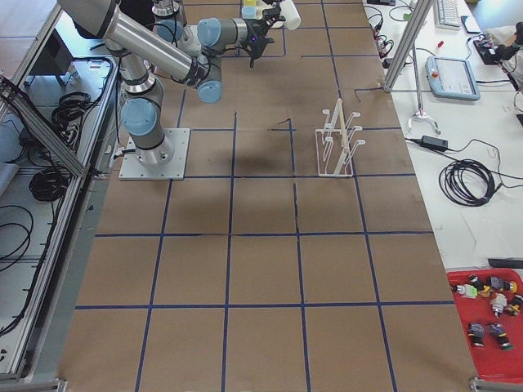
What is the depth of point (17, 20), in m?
1.65
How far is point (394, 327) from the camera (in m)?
0.91
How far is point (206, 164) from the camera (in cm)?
121.1
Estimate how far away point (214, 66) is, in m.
0.96
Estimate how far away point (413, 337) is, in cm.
89.1
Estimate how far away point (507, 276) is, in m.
1.03
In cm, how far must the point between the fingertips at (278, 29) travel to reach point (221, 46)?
27.1
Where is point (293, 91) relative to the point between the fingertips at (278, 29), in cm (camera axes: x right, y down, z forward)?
8.9, 12.4, 30.1
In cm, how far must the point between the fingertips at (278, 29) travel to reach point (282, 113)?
34.2
